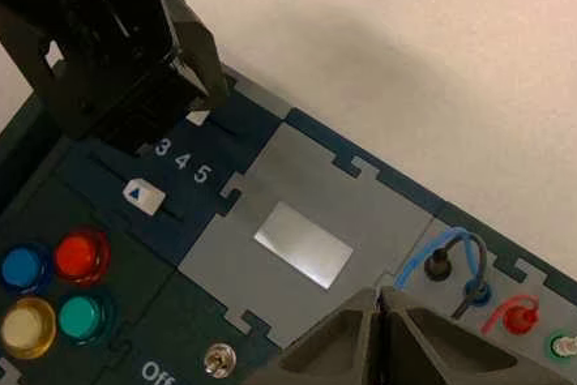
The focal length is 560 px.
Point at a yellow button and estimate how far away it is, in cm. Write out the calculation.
Location: (26, 332)
Endpoints: (27, 296), (27, 358)
Apparent size = 358 - 296 = 62 px
True size ≈ 3.2 cm
Depth = focal length × true size / apparent size = 560 × 3.2 / 62 = 28.9 cm
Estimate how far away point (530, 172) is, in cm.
36.7
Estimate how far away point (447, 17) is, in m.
0.402
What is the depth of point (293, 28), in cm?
41.7
